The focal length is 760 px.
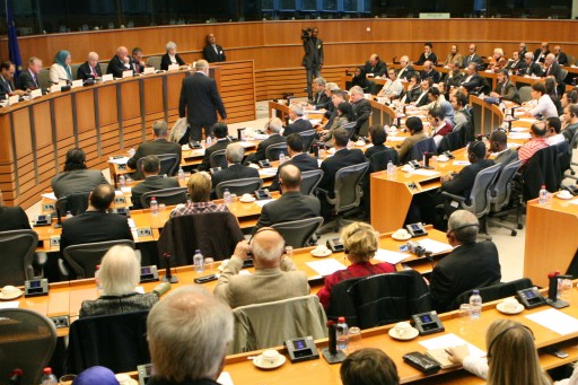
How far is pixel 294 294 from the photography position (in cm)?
454

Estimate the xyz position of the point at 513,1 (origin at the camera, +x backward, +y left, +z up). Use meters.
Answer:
(-21.55, -6.33, 5.37)

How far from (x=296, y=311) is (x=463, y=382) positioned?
108cm

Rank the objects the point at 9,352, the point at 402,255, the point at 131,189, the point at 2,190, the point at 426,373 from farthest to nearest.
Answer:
the point at 2,190 → the point at 131,189 → the point at 402,255 → the point at 9,352 → the point at 426,373

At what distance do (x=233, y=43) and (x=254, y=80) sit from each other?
125 centimetres

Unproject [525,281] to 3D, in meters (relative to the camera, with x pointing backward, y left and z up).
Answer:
(-4.84, -1.55, -0.58)

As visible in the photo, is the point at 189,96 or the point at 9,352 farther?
the point at 189,96

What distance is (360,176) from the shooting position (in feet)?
28.4

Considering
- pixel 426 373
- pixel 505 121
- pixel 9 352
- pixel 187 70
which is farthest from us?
pixel 187 70

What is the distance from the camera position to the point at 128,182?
887 centimetres

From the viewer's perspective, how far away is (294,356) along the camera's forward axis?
3961 mm

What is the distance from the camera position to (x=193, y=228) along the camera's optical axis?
246 inches

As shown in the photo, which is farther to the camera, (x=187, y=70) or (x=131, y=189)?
(x=187, y=70)

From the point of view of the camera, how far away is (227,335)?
6.56 ft

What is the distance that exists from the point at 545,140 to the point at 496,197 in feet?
3.51

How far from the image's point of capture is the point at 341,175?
8.38 metres

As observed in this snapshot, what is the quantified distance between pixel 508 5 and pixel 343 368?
20.5 meters

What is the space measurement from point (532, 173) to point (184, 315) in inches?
288

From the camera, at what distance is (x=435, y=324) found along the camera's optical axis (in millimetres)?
4242

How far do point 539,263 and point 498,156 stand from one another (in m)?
1.87

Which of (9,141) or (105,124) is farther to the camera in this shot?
(105,124)

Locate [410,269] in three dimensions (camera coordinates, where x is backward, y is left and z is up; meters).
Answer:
(-4.91, -0.79, -0.50)

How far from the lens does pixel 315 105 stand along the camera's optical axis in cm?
1363
